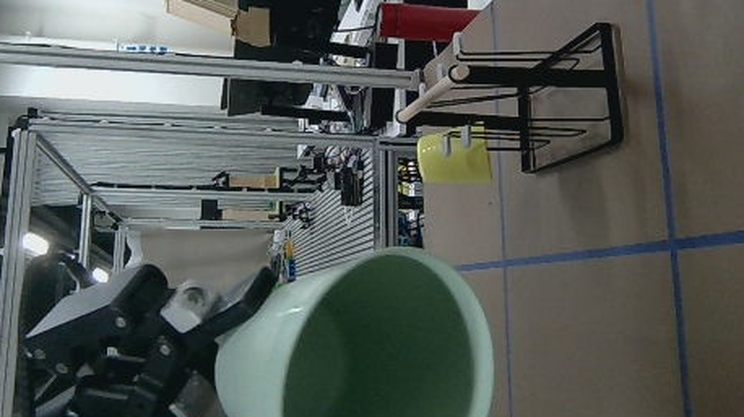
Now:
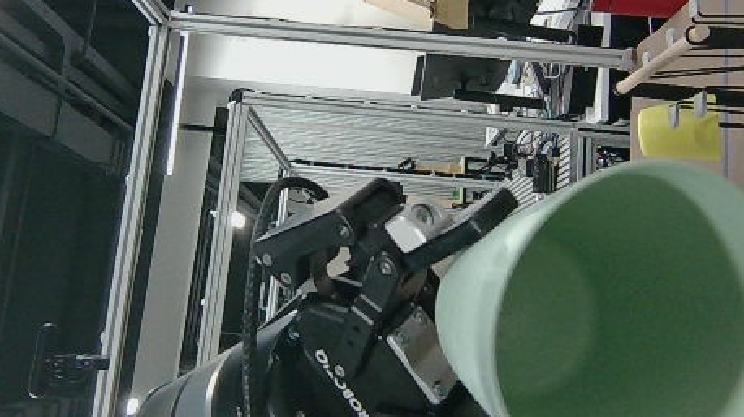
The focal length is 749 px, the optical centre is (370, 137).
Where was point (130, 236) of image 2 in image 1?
out of view
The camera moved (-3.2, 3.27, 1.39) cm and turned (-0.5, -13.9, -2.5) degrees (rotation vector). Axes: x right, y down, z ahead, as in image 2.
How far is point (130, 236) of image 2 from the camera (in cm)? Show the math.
In image 1: out of view, so can't triangulate
Depth: about 131.5 cm
